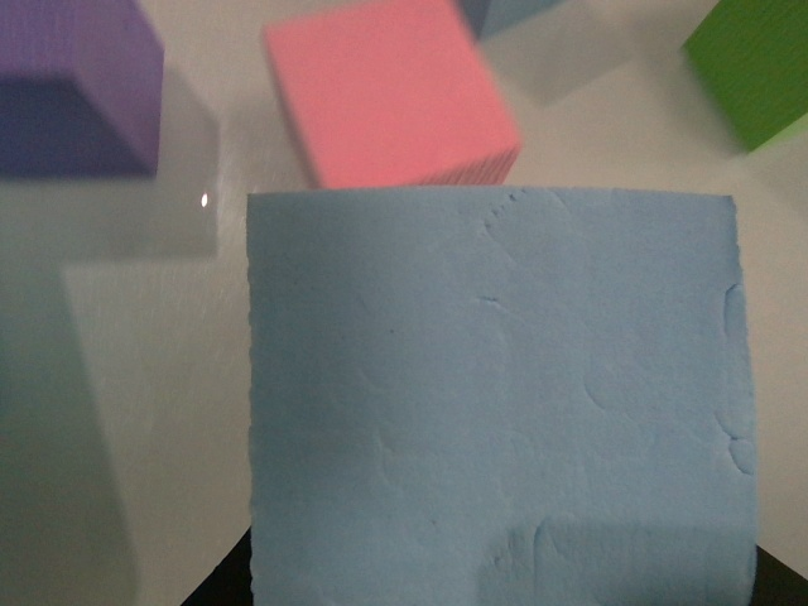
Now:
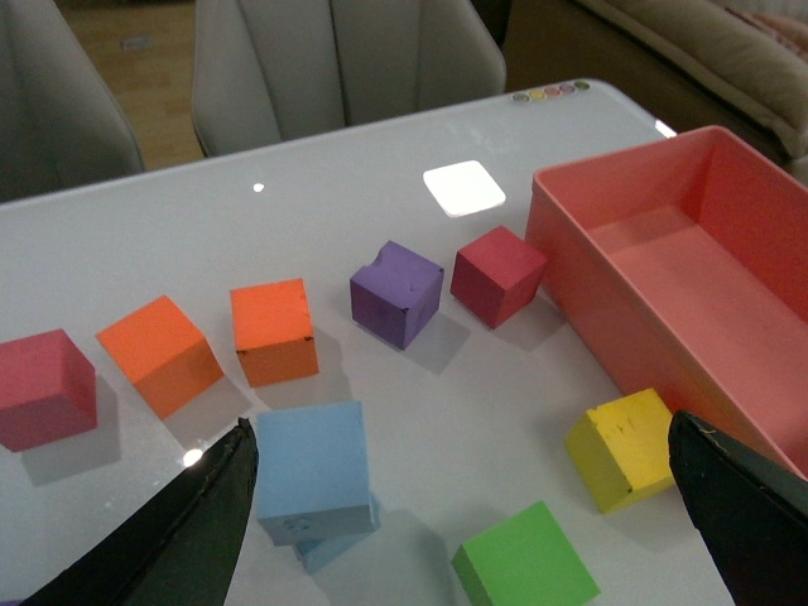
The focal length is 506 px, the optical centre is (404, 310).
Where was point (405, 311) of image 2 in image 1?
out of view
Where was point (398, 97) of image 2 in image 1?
out of view
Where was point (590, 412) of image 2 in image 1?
out of view
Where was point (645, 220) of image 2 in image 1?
out of view
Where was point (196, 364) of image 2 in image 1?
out of view
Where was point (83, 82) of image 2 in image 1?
out of view
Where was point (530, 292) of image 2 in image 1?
out of view
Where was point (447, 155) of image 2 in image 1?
out of view
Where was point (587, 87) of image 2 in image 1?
out of view
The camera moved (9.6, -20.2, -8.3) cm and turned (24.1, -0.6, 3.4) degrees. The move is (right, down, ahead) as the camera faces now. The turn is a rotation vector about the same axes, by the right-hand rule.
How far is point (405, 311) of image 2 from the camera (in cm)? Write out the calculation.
Same point in image 1: out of view, so can't triangulate
Depth by eye ≈ 41.5 cm
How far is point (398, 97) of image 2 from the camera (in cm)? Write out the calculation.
Same point in image 1: out of view, so can't triangulate
Depth by eye ≈ 85.8 cm
